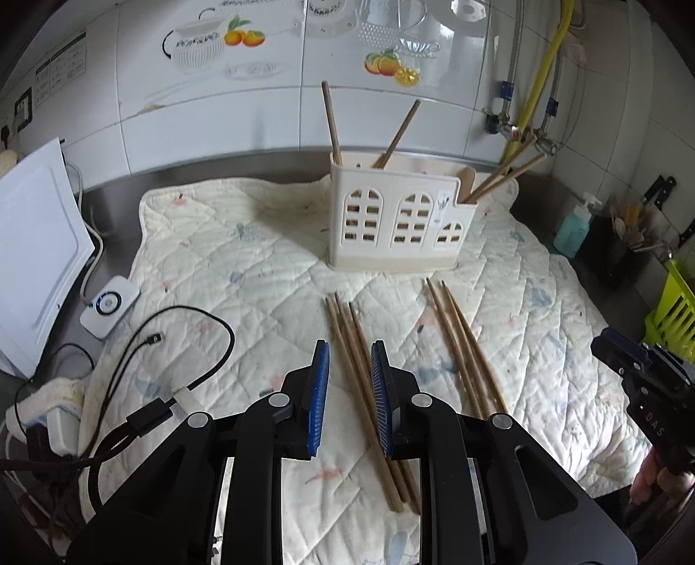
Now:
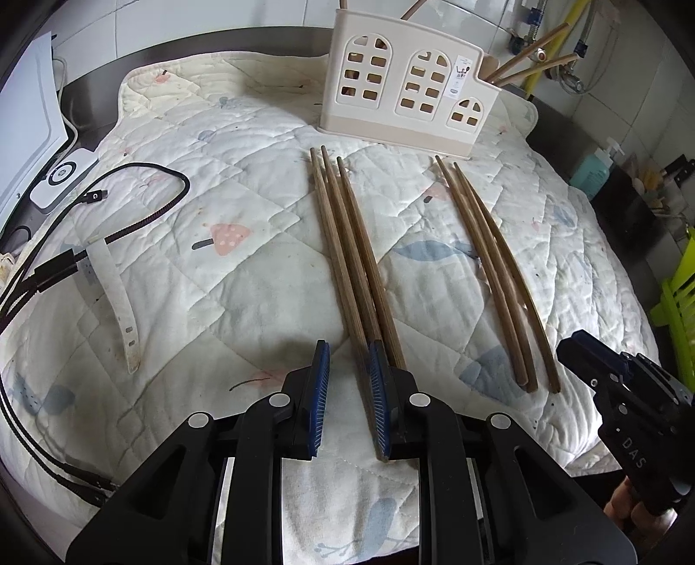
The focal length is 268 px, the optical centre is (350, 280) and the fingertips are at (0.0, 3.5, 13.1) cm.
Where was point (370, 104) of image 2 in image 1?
[369, 244]
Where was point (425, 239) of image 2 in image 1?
[418, 367]
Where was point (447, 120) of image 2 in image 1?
[434, 244]
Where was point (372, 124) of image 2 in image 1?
[373, 259]
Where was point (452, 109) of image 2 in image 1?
[437, 235]
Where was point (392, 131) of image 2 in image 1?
[389, 261]
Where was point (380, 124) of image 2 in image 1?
[379, 258]
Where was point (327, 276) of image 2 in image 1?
[353, 409]
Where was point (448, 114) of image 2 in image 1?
[434, 239]
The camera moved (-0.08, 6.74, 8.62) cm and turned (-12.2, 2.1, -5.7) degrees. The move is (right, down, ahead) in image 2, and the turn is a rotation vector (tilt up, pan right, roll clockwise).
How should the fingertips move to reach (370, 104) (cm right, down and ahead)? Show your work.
In image 1: (369, 244)
Lens distortion: too large to triangulate
Estimated depth ~ 23.0 cm
Right of the camera ~ 2.1 cm
Down from the camera ~ -18.0 cm
Offset = (right, down, depth) - fingertips = (2.1, -18.0, 23.0) - (0.0, 3.5, 13.1) = (2.1, -21.5, 9.9) cm
Between the fingers? no
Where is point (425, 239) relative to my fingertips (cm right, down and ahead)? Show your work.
In image 1: (418, 367)
Lens distortion: too large to triangulate
Estimated depth ~ 18.6 cm
Right of the camera ~ 5.4 cm
Down from the camera ~ -3.0 cm
Offset = (right, down, depth) - fingertips = (5.4, -3.0, 18.6) - (0.0, 3.5, 13.1) = (5.4, -6.5, 5.5) cm
Between the fingers? no
